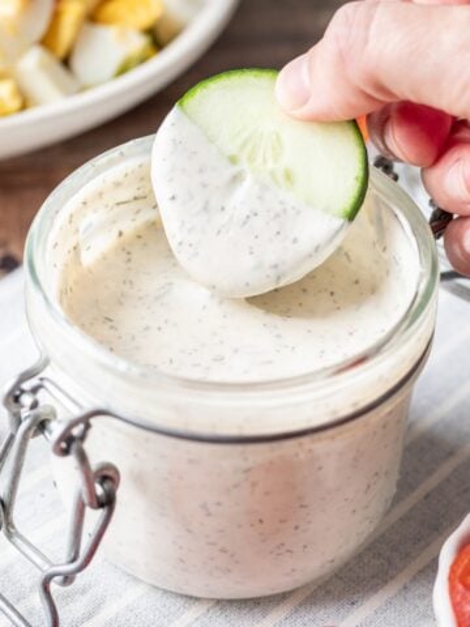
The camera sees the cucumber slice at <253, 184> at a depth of 41.9 cm.
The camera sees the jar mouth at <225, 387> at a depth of 38.4 cm.
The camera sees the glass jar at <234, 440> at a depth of 39.0 cm.
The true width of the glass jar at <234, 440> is 10.2 cm.
